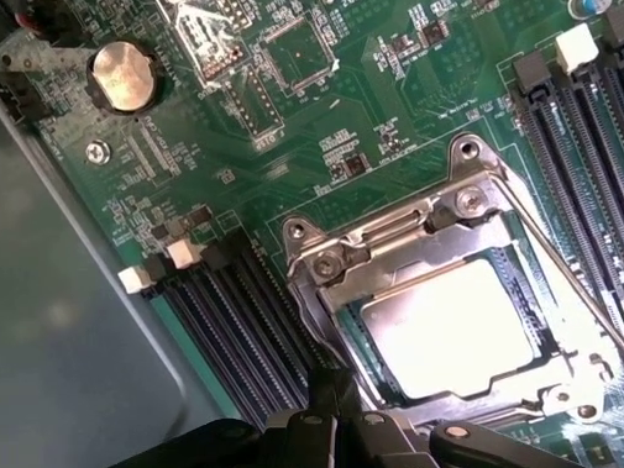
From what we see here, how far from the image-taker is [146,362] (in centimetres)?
16.6

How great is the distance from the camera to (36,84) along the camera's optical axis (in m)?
0.153

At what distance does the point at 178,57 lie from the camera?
143 millimetres

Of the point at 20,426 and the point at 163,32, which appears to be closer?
the point at 20,426

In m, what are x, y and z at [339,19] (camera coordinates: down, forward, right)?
(-0.058, 0.132, 0.007)

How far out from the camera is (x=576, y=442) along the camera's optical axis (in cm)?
16.4

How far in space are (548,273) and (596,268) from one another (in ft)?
0.042

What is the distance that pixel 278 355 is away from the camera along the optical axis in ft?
0.553

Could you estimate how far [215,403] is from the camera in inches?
7.23

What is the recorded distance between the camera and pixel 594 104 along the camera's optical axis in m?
0.126

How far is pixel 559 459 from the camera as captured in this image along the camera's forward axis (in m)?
0.090

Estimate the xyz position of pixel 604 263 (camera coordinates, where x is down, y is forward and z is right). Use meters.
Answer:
(0.008, 0.140, 0.083)

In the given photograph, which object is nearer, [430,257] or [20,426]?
[20,426]

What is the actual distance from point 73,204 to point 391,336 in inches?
4.49

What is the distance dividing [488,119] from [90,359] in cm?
13.5

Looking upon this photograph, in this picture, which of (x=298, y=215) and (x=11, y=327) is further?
(x=298, y=215)

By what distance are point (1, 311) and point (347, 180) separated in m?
0.102

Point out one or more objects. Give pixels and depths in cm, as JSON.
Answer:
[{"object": "round coin cell battery", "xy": [129, 72], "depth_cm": 14.1}, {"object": "CPU socket", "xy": [449, 300], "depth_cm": 14.6}, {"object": "thin retention lever", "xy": [612, 326], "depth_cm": 14.6}, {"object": "green motherboard", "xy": [271, 91], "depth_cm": 14.2}]
